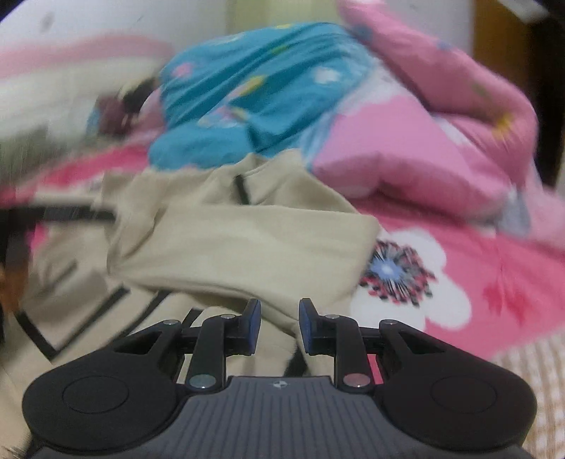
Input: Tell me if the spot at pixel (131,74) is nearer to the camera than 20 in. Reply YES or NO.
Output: NO
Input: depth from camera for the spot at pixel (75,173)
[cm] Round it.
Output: ~64 cm
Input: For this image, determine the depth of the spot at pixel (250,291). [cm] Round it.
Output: ~27 cm
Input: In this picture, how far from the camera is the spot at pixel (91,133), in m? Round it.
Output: ~0.91 m
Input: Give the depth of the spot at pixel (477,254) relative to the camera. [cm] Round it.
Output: ~38 cm
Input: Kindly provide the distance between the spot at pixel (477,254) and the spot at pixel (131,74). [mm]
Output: ~1598 mm
